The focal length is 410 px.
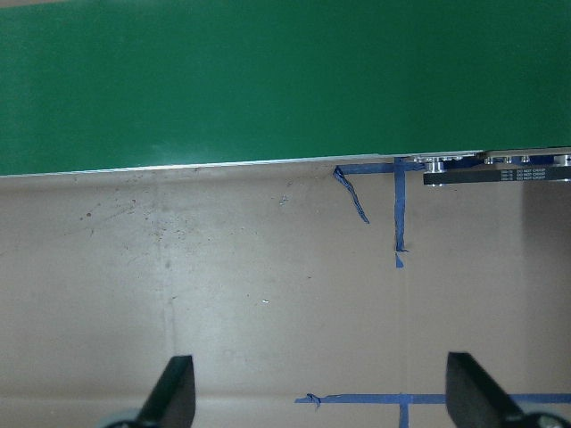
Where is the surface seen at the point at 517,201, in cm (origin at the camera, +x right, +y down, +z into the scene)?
(22.6, -1.3, 40.7)

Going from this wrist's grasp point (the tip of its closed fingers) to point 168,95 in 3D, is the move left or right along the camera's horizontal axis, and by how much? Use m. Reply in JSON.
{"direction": "left", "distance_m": 0.114}

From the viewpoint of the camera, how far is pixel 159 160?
0.359 m

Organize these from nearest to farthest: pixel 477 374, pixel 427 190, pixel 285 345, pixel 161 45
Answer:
1. pixel 477 374
2. pixel 161 45
3. pixel 427 190
4. pixel 285 345

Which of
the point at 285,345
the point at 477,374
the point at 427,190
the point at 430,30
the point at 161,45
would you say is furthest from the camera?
the point at 285,345

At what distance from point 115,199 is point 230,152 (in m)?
0.168

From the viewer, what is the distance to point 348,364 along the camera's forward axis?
436 mm

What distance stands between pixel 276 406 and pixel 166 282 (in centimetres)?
17.8

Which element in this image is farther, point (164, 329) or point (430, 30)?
point (164, 329)

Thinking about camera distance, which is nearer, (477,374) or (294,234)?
(477,374)

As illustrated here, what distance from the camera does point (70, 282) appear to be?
45.8 cm

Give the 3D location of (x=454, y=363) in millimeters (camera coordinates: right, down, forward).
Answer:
(56, 50, 138)

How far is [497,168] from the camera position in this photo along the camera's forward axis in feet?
1.153

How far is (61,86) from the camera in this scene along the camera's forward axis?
14.44 inches

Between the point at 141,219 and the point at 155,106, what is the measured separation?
0.452ft

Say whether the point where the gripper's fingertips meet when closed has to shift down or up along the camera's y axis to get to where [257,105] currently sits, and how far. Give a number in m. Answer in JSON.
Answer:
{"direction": "up", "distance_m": 0.149}

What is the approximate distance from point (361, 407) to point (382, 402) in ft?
0.073

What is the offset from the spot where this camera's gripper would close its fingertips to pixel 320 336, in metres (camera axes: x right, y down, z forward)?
(0.023, 0.071, 0.276)

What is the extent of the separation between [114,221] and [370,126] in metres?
0.287

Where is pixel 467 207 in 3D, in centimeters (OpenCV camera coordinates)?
(17.9, -0.7, 41.2)

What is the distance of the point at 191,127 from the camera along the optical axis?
356mm

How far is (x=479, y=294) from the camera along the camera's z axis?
1.371 feet

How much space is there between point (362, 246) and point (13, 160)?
0.339 meters

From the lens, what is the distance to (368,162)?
417mm

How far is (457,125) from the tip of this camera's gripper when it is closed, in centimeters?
25.1

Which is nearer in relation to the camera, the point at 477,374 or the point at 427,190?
the point at 477,374

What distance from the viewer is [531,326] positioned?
41.5 cm
